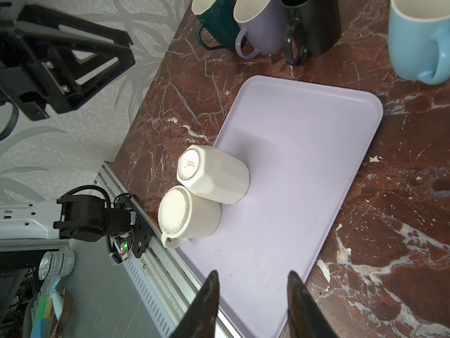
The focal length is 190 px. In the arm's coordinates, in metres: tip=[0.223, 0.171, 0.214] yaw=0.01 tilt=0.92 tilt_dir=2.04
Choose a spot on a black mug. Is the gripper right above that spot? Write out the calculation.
Black mug: at (314, 27)
Going straight down, the gripper lands at: (327, 254)
Offset right in the image: about 0.028 m, after correcting for the viewing angle (in raw pixels, the point is left of the landing spot)
Offset up in the image: about 0.314 m
Image right, in the arm's axes = (cos(yaw), sin(yaw)) = (cos(0.01), sin(0.01)) = (1.000, 0.010)
Image up, in the arm's axes = (-sin(yaw), cos(yaw)) = (-0.010, 1.000)
Move = offset right * image right + offset up * image up = 0.028 * (1.000, 0.010) + 0.314 * (-0.010, 1.000) = (0.025, 0.314) m
New position = tip + move = (0.223, 0.171) + (0.025, 0.314) = (0.248, 0.485) m
Distance to move = sqrt(0.025^2 + 0.314^2) = 0.315 m
Lined up (within 0.02 m)? 0.315 >= 0.02, so no
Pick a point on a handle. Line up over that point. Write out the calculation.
Handle: at (445, 37)
Going straight down, the gripper lands at: (327, 254)
Offset right in the image: about 0.142 m
Offset up in the image: about 0.183 m
Image right, in the arm's axes = (cos(yaw), sin(yaw)) = (cos(0.01), sin(0.01)) = (1.000, 0.010)
Image up, in the arm's axes = (-sin(yaw), cos(yaw)) = (-0.010, 1.000)
Move = offset right * image right + offset up * image up = 0.142 * (1.000, 0.010) + 0.183 * (-0.010, 1.000) = (0.140, 0.184) m
New position = tip + move = (0.223, 0.171) + (0.140, 0.184) = (0.363, 0.355) m
Distance to move = sqrt(0.140^2 + 0.184^2) = 0.231 m
Already lined up (within 0.02 m)? 0.231 >= 0.02, so no
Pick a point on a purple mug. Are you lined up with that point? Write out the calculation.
Purple mug: at (260, 17)
Going straight down, the gripper lands at: (327, 254)
Offset right in the image: about -0.053 m
Offset up in the image: about 0.361 m
Image right, in the arm's axes = (cos(yaw), sin(yaw)) = (cos(0.01), sin(0.01)) = (1.000, 0.010)
Image up, in the arm's axes = (-sin(yaw), cos(yaw)) = (-0.010, 1.000)
Move = offset right * image right + offset up * image up = -0.053 * (1.000, 0.010) + 0.361 * (-0.010, 1.000) = (-0.057, 0.360) m
New position = tip + move = (0.223, 0.171) + (-0.057, 0.360) = (0.166, 0.531) m
Distance to move = sqrt((-0.057)^2 + 0.360^2) = 0.364 m
Lined up (within 0.02 m)? 0.364 >= 0.02, so no
